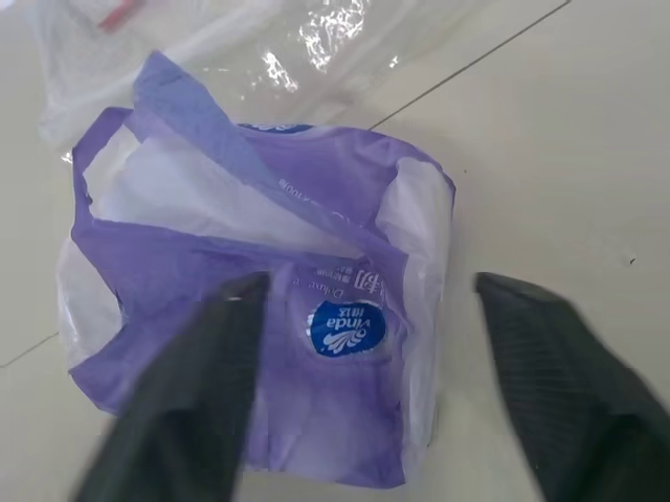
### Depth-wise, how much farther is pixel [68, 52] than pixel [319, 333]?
~161 mm

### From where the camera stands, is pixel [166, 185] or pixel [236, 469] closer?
Pixel [236, 469]

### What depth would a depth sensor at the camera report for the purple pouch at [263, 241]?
~127 mm

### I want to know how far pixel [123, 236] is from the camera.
~128 mm

